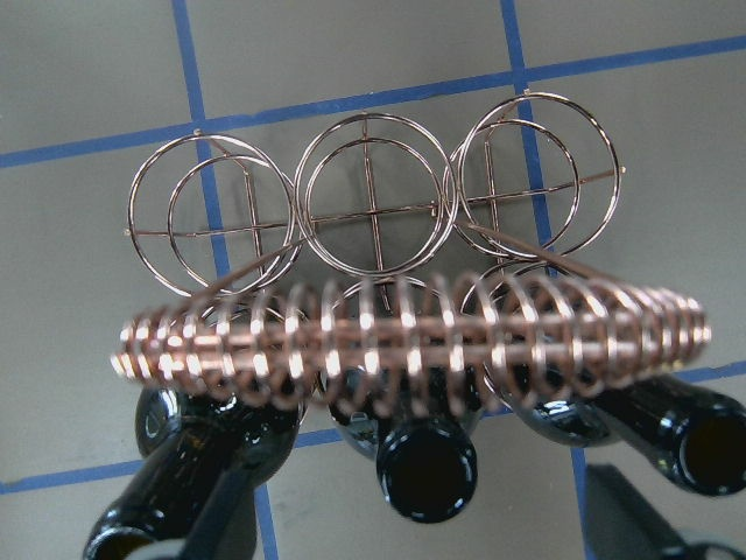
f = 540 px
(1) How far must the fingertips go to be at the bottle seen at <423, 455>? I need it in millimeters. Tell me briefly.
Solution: The gap between the jaw tips and the bottle seen at <423, 455> is about 19mm.
